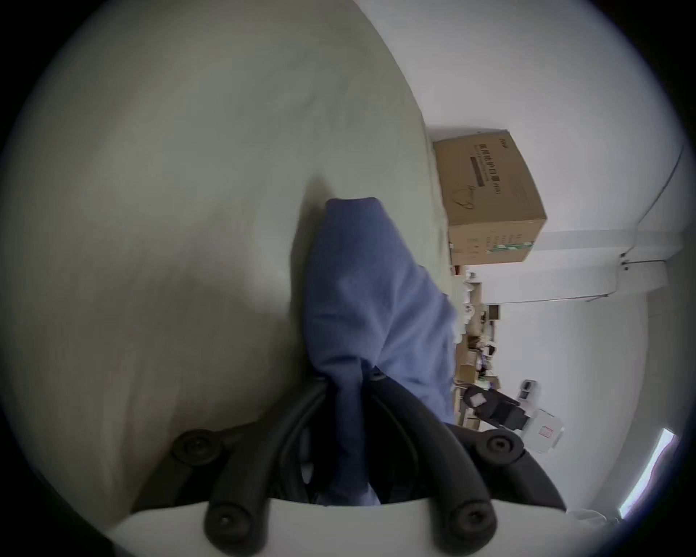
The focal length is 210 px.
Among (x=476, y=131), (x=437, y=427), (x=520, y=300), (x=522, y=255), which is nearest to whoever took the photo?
(x=437, y=427)

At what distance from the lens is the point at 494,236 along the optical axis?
0.821 metres

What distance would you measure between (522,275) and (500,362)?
130.1 centimetres

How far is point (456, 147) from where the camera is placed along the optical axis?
35.27 inches

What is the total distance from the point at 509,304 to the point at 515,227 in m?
2.441

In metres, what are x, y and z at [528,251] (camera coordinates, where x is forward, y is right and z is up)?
(0.881, 1.031, 0.161)

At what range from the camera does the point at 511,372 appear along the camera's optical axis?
215.8 cm

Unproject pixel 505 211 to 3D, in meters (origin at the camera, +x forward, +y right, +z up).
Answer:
(0.703, 0.691, 0.299)

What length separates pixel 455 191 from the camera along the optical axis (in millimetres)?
851

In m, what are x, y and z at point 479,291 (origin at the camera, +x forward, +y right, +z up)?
(1.705, 1.246, -0.108)

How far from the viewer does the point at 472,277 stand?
2663mm

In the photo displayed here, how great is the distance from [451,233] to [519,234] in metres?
0.354

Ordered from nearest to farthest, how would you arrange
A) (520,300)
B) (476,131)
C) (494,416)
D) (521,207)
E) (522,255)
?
(494,416) < (521,207) < (476,131) < (522,255) < (520,300)

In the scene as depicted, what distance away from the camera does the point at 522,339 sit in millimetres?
2201

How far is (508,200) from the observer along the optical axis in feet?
2.309

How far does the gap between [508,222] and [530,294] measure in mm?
2500

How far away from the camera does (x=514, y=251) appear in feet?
3.002

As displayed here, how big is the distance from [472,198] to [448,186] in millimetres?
140

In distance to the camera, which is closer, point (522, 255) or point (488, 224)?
point (488, 224)

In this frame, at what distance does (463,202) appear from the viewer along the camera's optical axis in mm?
819

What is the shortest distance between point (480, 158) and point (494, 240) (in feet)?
1.452

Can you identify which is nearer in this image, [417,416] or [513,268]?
[417,416]

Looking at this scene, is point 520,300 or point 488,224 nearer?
point 488,224
